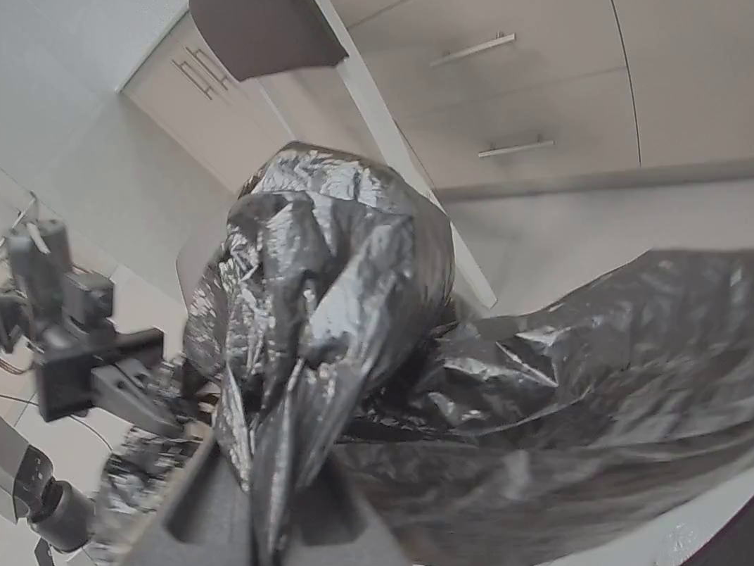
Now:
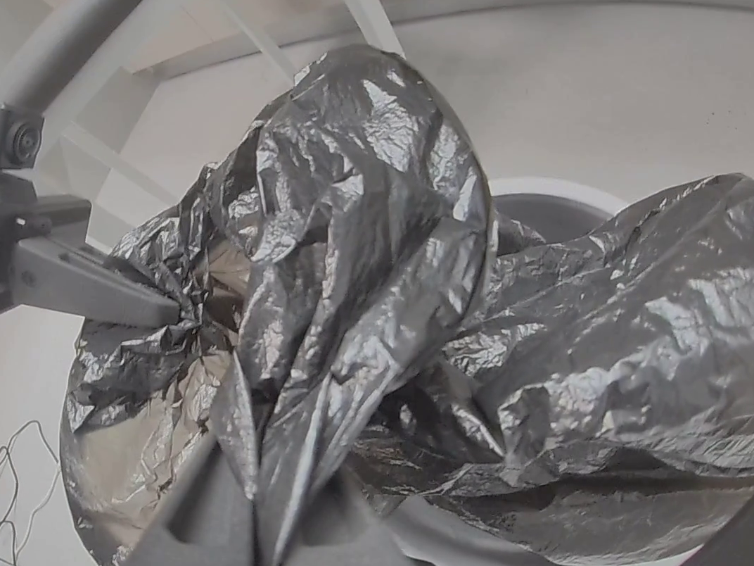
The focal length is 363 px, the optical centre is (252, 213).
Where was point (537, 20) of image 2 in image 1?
[584, 205]
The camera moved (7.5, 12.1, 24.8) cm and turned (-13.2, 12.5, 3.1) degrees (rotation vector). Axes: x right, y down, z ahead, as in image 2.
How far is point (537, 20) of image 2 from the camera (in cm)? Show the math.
In image 1: (584, 205)
Lens distortion: too large to triangulate
Depth by eye: about 47.0 cm
